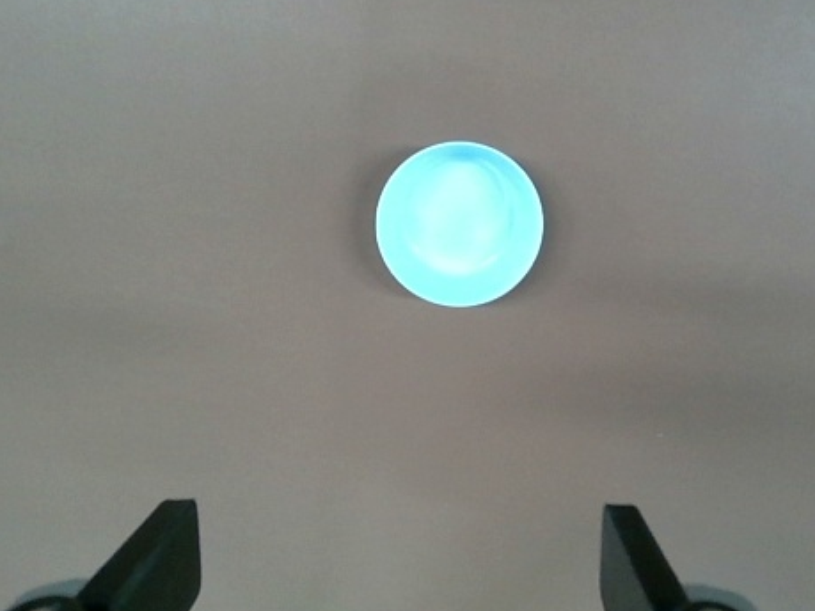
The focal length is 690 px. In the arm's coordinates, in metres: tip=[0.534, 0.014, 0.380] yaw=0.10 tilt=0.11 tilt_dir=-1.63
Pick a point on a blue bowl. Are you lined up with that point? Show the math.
Blue bowl: at (460, 226)
Spot straight below the gripper: (440, 242)
Gap right in the picture: about 0.015 m
Gap up in the picture: about 0.013 m
Picture right, in the arm's axes = (cos(yaw), sin(yaw)) = (cos(0.10), sin(0.10)) = (0.995, 0.100)
Picture up, in the arm's axes = (-sin(yaw), cos(yaw)) = (-0.100, 0.995)
Move = gap right * picture right + gap up * picture up = 0.015 * (0.995, 0.100) + 0.013 * (-0.100, 0.995) = (0.014, 0.014) m
Target = tip + move = (0.534, 0.014) + (0.014, 0.014) = (0.548, 0.028) m
Length of the move = sqrt(0.014^2 + 0.014^2) = 0.01980 m
Lined up (within 0.02 m)? 0.01980 < 0.02, so yes
